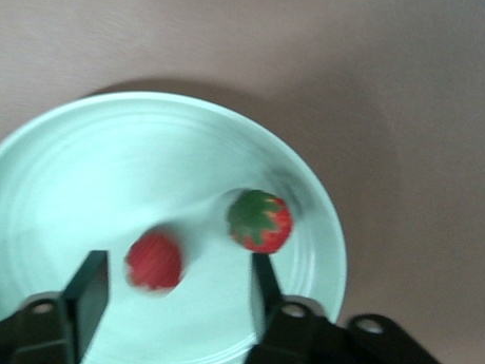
Q: In normalised coordinates running from -1 at the right edge to +1 at the left edge, is the mint-green plate at pixel (111, 166)'s horizontal coordinate negative or positive?
A: positive
Q: If I push the mint-green plate at pixel (111, 166) from its left side, will it move away from the centre or toward the centre of the photo?
A: toward the centre
